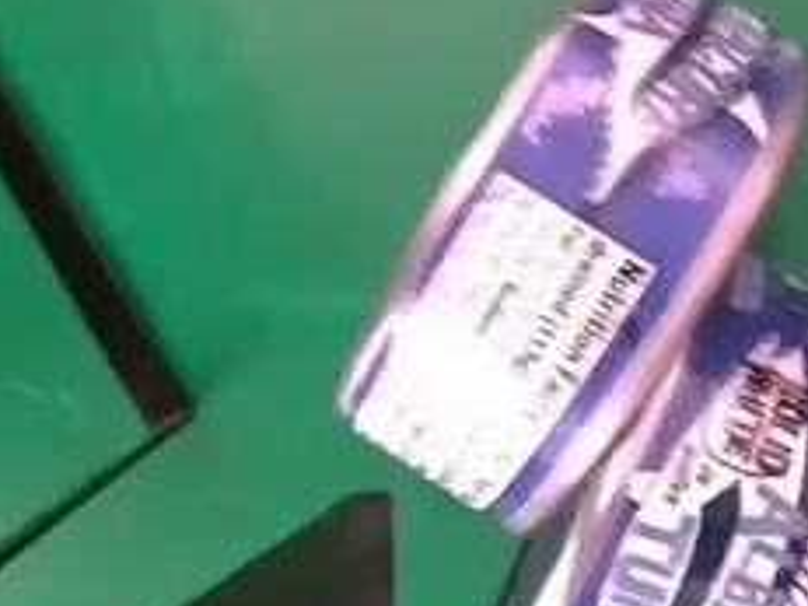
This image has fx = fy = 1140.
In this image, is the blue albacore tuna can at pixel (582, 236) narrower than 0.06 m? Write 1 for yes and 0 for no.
1
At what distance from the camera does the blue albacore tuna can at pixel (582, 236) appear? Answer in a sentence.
Along the camera's viewing axis, the blue albacore tuna can at pixel (582, 236) is 13 cm out.
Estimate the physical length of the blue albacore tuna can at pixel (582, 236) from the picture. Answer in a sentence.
From one end to the other, the blue albacore tuna can at pixel (582, 236) is roughly 7 cm.
